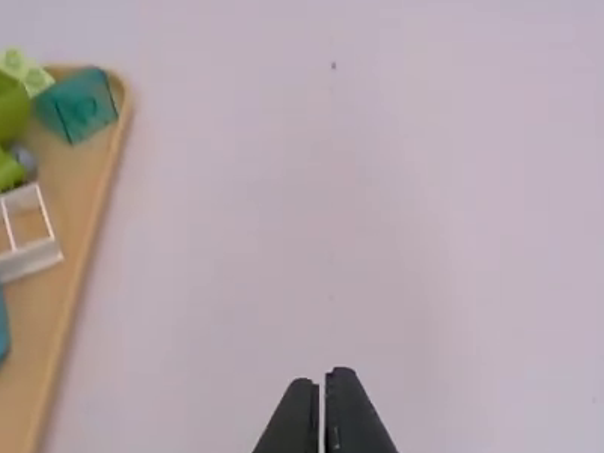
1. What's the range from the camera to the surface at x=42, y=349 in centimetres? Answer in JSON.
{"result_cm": 24.2}
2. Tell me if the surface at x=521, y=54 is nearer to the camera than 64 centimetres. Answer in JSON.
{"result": true}
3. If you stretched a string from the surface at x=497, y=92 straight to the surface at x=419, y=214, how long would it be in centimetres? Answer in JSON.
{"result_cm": 10.9}
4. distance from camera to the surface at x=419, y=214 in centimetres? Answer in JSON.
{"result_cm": 28.2}
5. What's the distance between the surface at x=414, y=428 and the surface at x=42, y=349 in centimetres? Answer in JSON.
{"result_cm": 15.0}
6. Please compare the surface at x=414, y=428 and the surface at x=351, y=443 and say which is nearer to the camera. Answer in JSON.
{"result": "surface at x=351, y=443"}
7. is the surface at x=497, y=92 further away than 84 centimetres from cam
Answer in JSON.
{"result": false}
